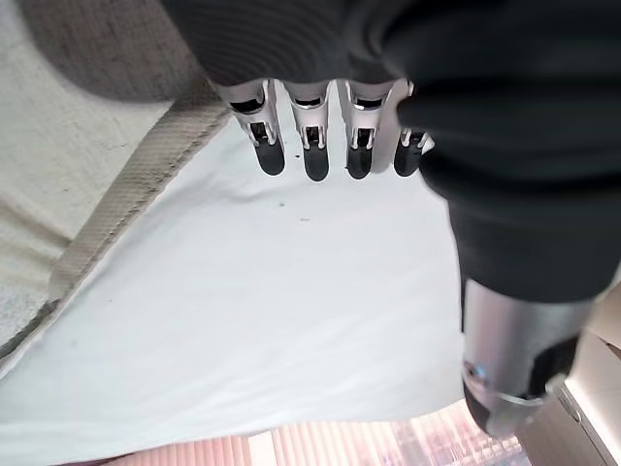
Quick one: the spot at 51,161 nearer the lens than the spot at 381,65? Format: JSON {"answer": false}
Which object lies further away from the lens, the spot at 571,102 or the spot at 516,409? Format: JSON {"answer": "spot at 516,409"}
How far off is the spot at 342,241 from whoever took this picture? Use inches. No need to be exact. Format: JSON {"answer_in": 12}
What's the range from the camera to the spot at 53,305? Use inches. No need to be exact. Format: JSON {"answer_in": 10}
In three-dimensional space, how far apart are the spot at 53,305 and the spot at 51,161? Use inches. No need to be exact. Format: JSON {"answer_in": 5}
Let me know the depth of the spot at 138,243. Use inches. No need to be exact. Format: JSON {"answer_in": 9}
